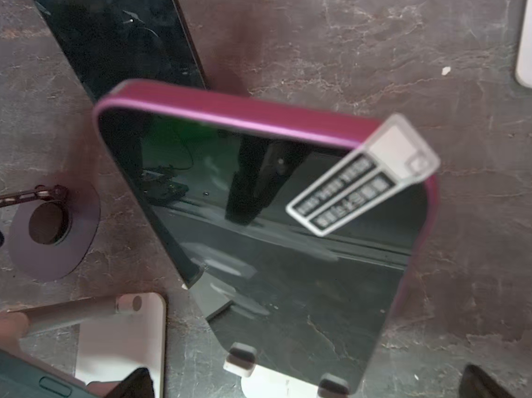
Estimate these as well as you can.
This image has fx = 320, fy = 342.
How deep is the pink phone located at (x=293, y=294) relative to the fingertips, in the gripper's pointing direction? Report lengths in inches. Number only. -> 0.4
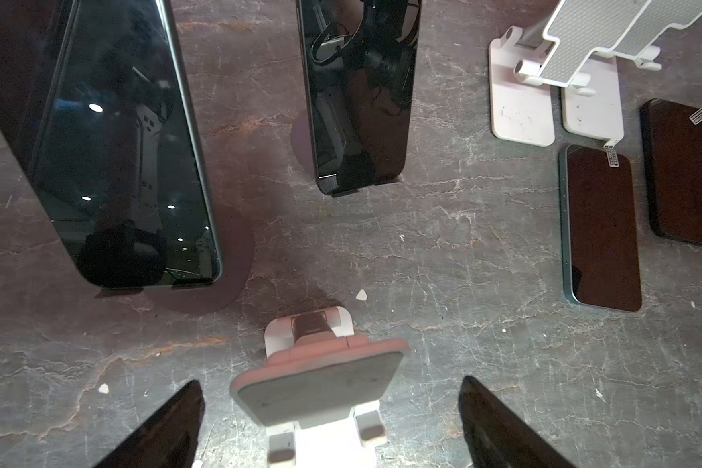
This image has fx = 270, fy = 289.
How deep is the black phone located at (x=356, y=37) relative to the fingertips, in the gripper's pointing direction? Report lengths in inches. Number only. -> 4.7
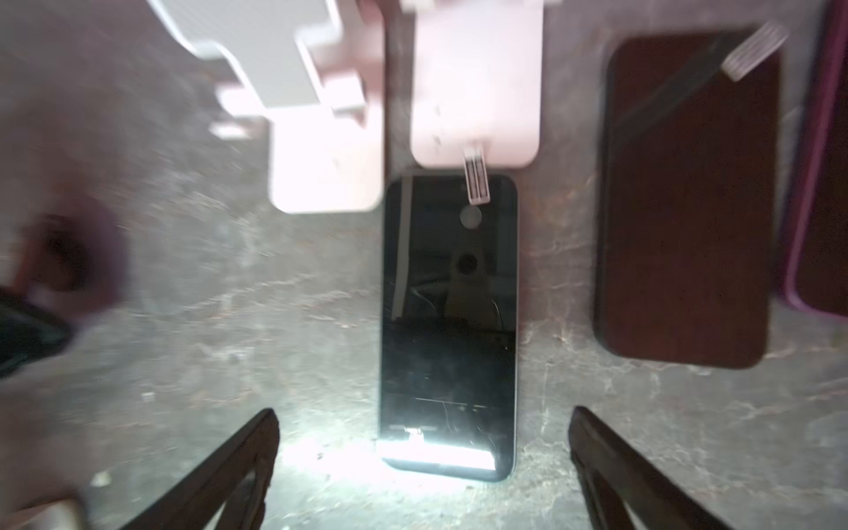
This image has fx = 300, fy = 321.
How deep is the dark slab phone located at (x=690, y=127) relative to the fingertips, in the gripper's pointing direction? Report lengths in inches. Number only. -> 3.5
